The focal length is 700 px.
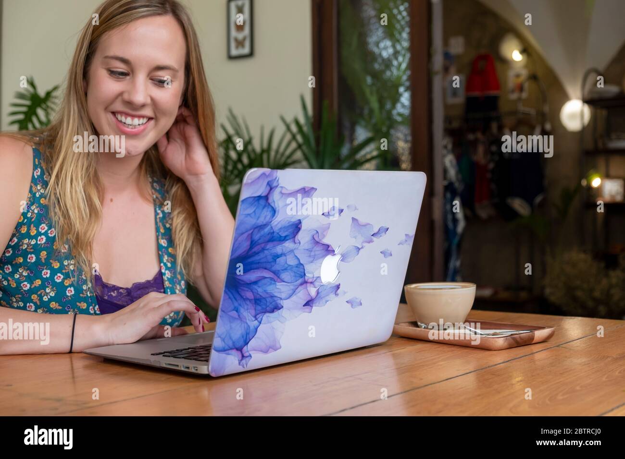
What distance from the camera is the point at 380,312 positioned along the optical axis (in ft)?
3.44

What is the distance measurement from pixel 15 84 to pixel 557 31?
13.9 feet

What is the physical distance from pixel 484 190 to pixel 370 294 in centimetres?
486

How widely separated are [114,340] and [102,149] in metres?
0.57

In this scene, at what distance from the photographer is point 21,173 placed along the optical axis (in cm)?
137

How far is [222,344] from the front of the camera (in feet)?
2.74

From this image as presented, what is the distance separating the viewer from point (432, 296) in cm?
113

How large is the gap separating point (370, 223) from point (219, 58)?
11.2 ft

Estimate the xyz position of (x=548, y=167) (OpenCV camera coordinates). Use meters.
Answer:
(2.00, -0.53, 5.87)

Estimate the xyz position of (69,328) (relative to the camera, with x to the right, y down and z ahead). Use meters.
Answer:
(-0.37, 0.15, 1.07)

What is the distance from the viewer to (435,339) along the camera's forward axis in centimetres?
113

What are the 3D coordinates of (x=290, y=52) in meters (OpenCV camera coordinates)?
(-0.12, -0.99, 3.89)

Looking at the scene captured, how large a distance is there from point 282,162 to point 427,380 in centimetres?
292

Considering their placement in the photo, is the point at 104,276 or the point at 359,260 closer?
the point at 359,260

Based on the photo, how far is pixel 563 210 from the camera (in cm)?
552

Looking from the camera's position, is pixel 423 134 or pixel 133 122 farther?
pixel 423 134

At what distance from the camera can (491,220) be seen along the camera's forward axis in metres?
6.05

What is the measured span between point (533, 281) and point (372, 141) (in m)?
2.94

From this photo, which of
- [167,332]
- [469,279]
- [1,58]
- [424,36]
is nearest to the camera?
[167,332]

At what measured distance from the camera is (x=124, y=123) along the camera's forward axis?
146 cm

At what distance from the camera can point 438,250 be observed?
11.8 ft
